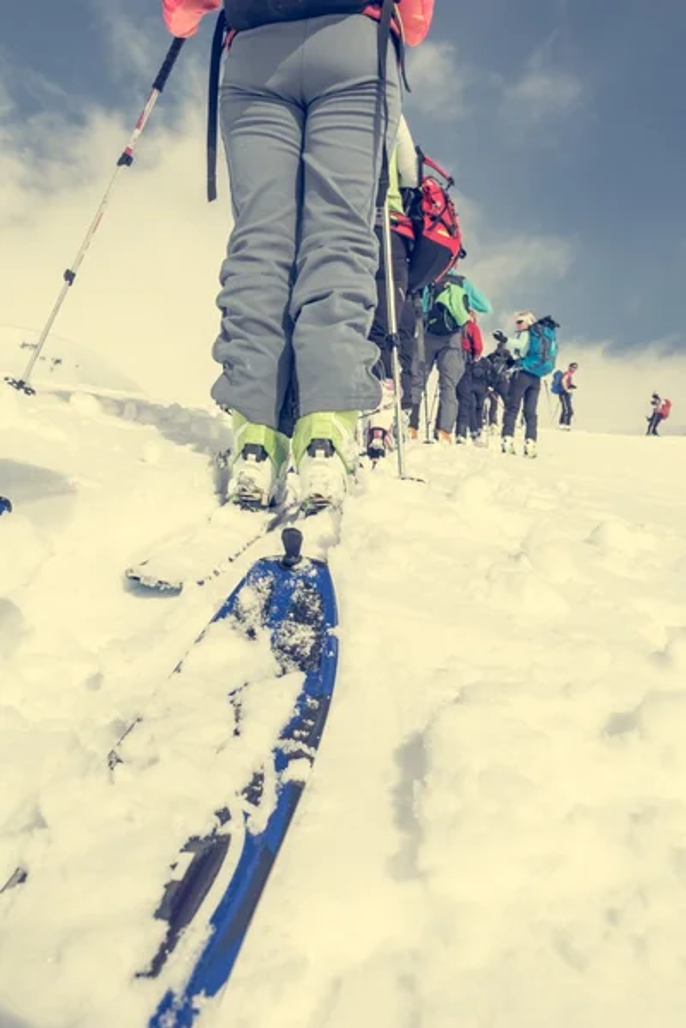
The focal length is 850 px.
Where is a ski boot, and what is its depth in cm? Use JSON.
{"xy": [324, 458], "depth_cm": 171.4}
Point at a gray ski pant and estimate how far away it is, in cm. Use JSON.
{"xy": [302, 218], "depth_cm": 190.0}
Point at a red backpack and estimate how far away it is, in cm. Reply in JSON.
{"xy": [433, 227], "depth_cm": 286.3}
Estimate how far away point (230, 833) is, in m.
0.93
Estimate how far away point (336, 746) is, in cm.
104.9
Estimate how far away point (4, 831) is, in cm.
96.7
